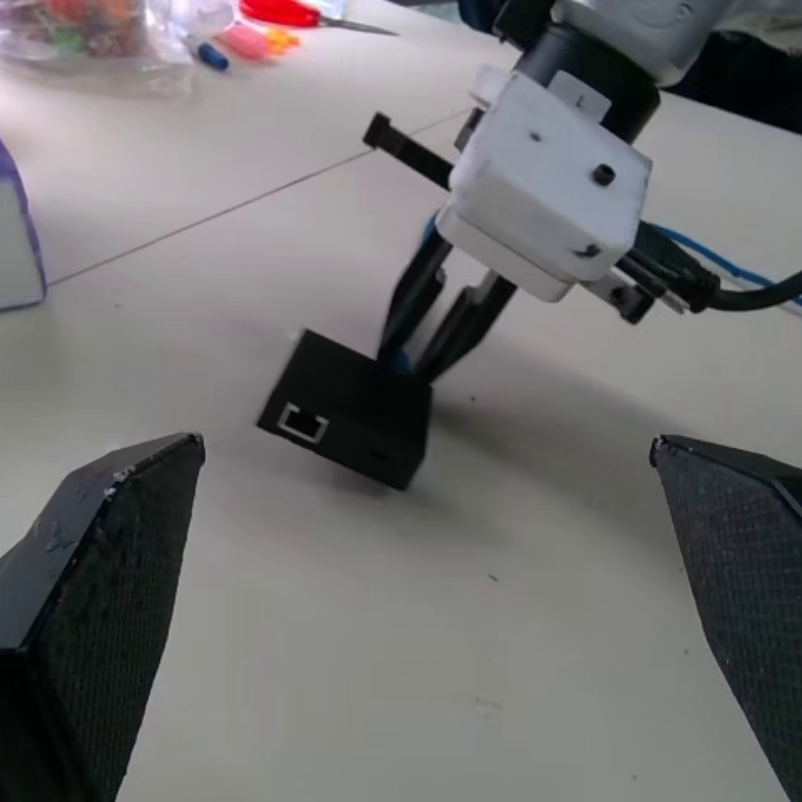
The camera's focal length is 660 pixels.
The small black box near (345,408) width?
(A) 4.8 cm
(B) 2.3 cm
A
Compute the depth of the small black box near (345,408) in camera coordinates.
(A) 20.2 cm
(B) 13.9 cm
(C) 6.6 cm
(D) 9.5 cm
A
